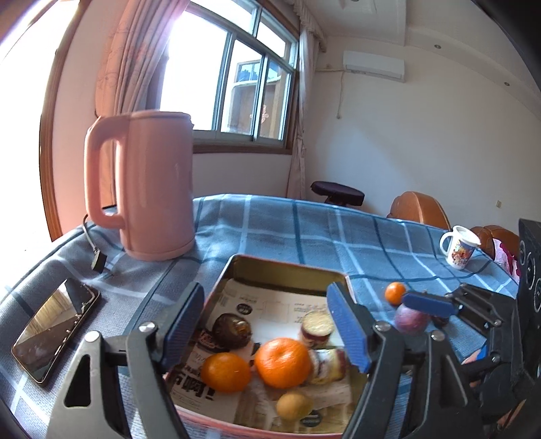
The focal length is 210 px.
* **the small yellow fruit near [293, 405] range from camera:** 11.0 cm
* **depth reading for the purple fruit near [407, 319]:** 18.8 cm
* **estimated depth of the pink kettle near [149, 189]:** 26.2 cm
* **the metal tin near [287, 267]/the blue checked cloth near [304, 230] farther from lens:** The blue checked cloth
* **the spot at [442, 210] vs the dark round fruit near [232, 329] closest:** The dark round fruit near [232, 329]
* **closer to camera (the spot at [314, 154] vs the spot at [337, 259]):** The spot at [337, 259]
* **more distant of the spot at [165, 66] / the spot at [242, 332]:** The spot at [165, 66]
